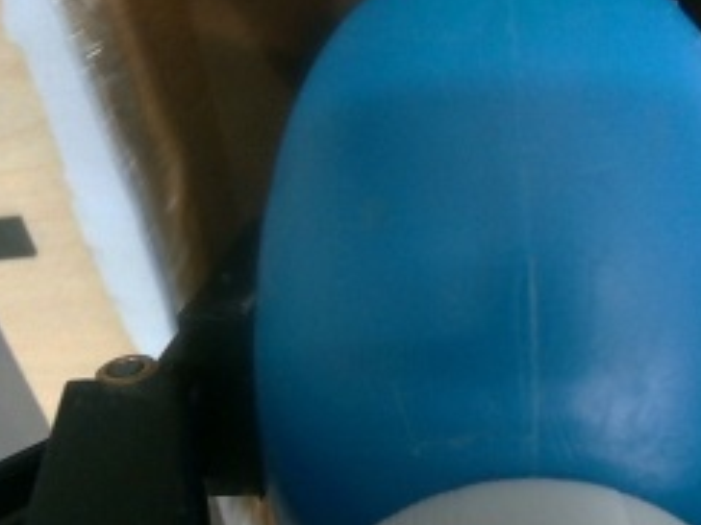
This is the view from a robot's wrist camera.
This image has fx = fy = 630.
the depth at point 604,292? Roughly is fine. Approximately 6 centimetres.
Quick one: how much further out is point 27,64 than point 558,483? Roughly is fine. Approximately 21 centimetres.
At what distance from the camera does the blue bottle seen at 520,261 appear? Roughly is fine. Approximately 6 centimetres.
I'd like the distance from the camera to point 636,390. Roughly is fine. Approximately 6 centimetres.
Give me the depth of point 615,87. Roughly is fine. Approximately 7 centimetres.
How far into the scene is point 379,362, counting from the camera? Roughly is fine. Approximately 7 centimetres.
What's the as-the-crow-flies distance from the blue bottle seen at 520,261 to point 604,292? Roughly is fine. Approximately 1 centimetre.
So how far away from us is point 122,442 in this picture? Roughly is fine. Approximately 7 centimetres.
